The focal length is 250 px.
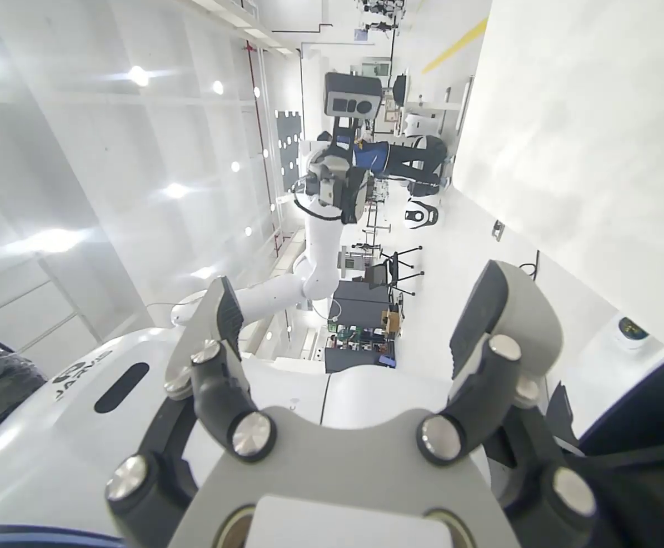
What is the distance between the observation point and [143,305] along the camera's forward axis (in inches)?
157.64

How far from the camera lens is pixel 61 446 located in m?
0.30

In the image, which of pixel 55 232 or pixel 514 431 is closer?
pixel 514 431

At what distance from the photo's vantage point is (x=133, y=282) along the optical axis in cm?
378.5

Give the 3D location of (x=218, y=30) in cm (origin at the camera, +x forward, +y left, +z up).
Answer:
(438.1, 202.7, 441.7)

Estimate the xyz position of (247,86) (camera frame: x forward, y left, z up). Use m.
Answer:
(5.191, 1.779, 4.010)

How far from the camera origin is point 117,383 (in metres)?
0.35

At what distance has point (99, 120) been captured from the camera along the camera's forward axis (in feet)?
10.29

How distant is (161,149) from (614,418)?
5075 millimetres

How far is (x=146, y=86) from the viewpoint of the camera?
11.578ft

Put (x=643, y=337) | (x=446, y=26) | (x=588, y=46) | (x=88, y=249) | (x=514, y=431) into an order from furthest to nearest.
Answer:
(x=88, y=249)
(x=446, y=26)
(x=643, y=337)
(x=588, y=46)
(x=514, y=431)

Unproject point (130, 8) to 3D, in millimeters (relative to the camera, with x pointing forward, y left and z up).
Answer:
(3195, 2601, 3469)

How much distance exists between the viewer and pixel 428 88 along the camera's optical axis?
11.561 feet

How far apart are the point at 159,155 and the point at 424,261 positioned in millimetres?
4238

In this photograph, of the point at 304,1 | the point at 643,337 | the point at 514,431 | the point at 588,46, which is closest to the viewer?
the point at 514,431

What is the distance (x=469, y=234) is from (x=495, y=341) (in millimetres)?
2288

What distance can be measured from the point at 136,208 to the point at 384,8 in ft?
19.09

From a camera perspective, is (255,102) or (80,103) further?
(255,102)

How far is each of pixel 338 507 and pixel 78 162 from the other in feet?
14.52

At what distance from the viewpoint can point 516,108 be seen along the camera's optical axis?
347mm

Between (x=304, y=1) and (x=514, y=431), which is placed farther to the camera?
(x=304, y=1)

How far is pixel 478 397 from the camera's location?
0.06m
